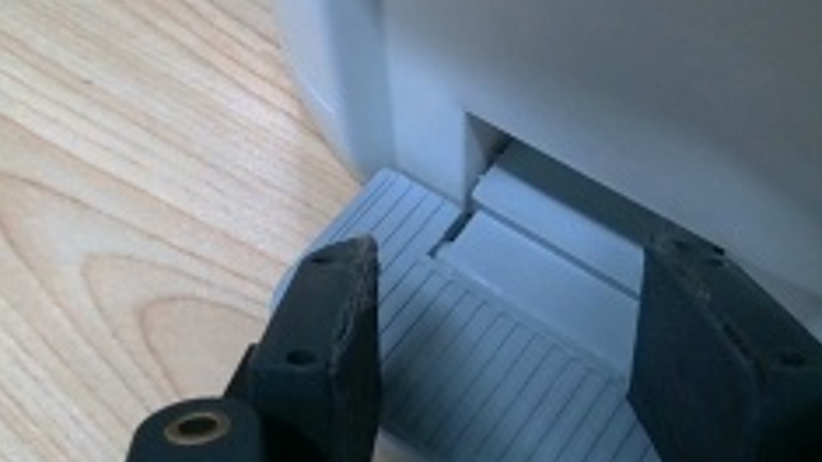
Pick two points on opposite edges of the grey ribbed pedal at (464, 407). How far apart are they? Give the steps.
Physical size ≈ 2.9 cm
Endpoints: (410, 459), (547, 329)
Apparent size = √((547 − 410)² + (459 − 329)²) = 189 px
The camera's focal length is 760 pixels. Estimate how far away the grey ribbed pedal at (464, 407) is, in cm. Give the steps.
Distance = focal length × physical size / apparent size = 760 × 2.9 / 189 = 11.7 cm
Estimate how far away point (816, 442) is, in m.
0.068
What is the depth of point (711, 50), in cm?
6.8
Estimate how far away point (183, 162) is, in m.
0.145
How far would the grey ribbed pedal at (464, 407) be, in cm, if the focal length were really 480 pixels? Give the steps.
Distance = focal length × physical size / apparent size = 480 × 2.9 / 189 = 7.4 cm
